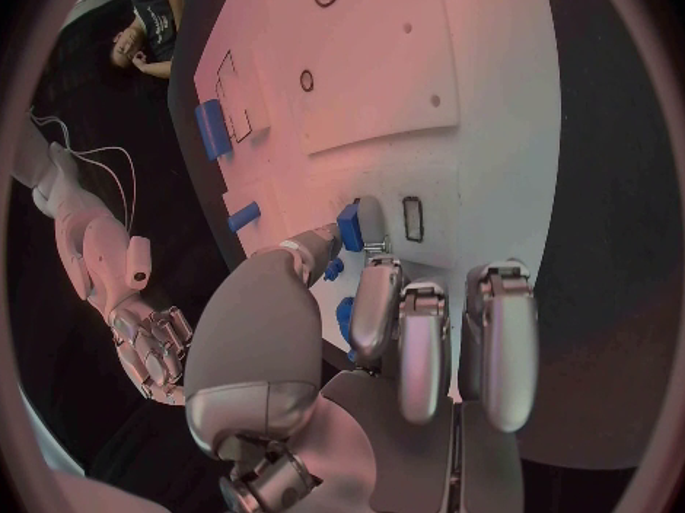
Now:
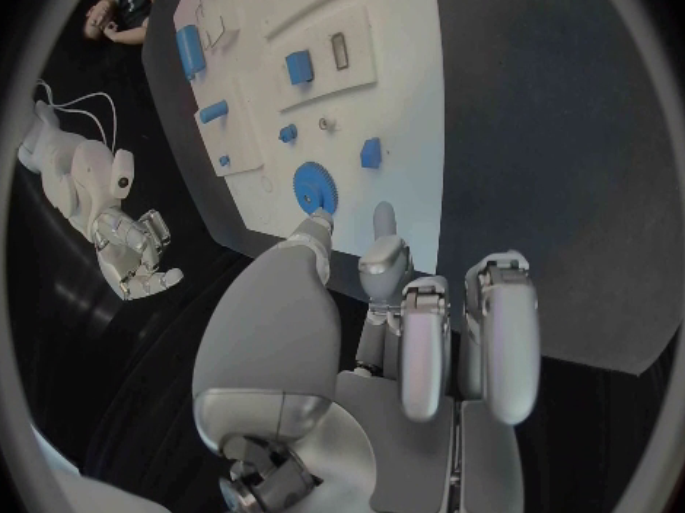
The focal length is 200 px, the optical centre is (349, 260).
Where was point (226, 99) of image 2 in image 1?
[257, 202]
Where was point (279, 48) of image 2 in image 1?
[325, 174]
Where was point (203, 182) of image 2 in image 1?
[231, 249]
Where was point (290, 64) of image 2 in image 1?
[345, 224]
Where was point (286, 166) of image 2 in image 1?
[328, 291]
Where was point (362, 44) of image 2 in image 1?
[445, 220]
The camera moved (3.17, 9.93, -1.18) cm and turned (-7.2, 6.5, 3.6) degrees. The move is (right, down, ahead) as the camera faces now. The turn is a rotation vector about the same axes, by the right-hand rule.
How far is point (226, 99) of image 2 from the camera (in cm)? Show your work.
Same point in image 1: (257, 202)
Lens distortion: too large to triangulate
Estimated depth ≈ 20.5 cm
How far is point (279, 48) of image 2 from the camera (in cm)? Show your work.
Same point in image 1: (325, 174)
Lens distortion: too large to triangulate
Estimated depth ≈ 14.6 cm
